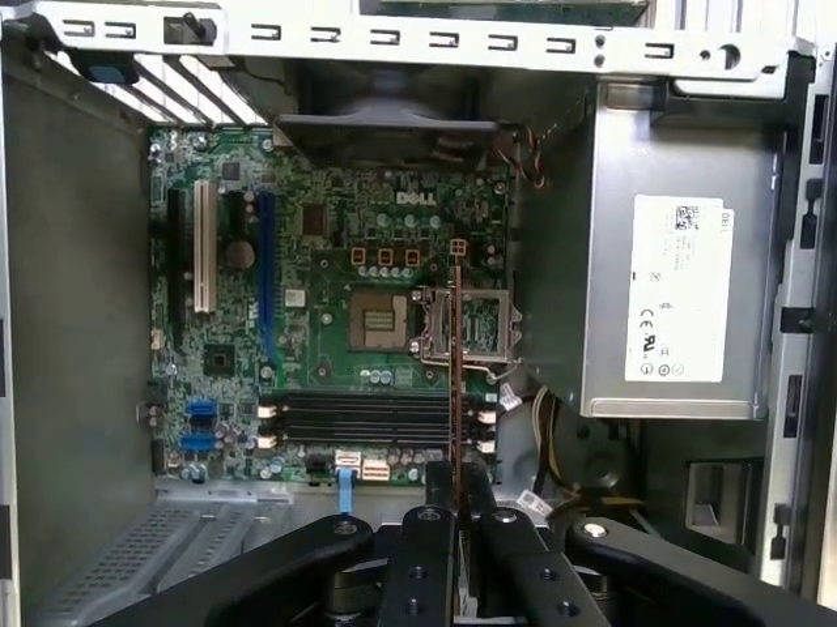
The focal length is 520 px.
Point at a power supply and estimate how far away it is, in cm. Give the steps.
Pixel: (672, 286)
Opposite edges: (637, 416), (664, 121)
Size in pixels = √((664 - 637)² + (416 - 121)²) = 296 px
Real size ≈ 12.4 cm
Depth = focal length · real size / size in pixels = 520 · 12.4 / 296 = 21.8 cm
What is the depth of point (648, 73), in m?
0.195
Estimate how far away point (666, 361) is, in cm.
22.0
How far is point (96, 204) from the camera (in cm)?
29.8
